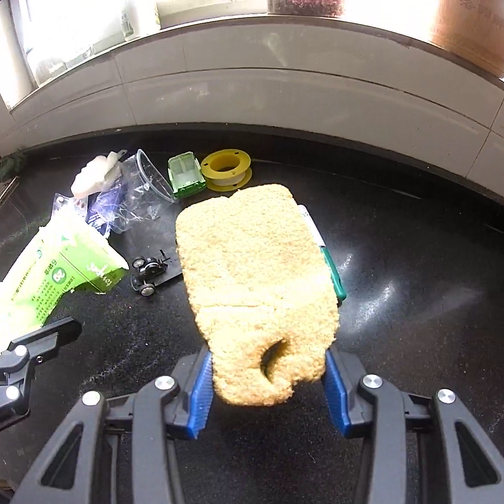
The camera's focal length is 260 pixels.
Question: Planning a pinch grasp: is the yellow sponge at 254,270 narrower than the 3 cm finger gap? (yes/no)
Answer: No.

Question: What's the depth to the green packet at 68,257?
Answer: 11.5 cm.

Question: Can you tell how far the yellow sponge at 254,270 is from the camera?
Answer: 11.0 cm.

